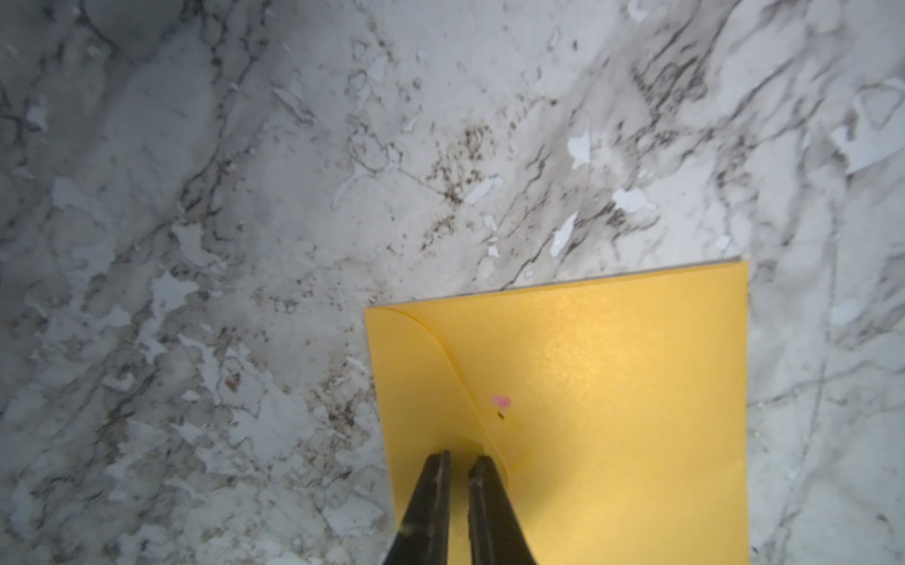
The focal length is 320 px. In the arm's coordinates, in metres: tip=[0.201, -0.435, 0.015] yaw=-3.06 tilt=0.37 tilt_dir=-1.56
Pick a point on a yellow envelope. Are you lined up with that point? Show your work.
Yellow envelope: at (612, 391)
Where the gripper would land: (457, 467)
Gap right in the image ≈ 0.045 m
Gap up in the image ≈ 0.023 m
Image right, in the arm's axes = (cos(yaw), sin(yaw)) = (cos(-3.06), sin(-3.06)) = (-0.997, -0.082)
Image up, in the arm's axes = (-sin(yaw), cos(yaw)) = (0.082, -0.997)
Move = gap right × image right + gap up × image up = 0.045 × (-0.997, -0.082) + 0.023 × (0.082, -0.997) = (-0.043, -0.027) m
Goal = tip + move = (0.201, -0.435) + (-0.043, -0.027) = (0.158, -0.462) m
Length of the move = √((-0.043)² + (-0.027)²) = 0.051 m
Lined up (within 0.02 m)? 0.051 ≥ 0.02, so no
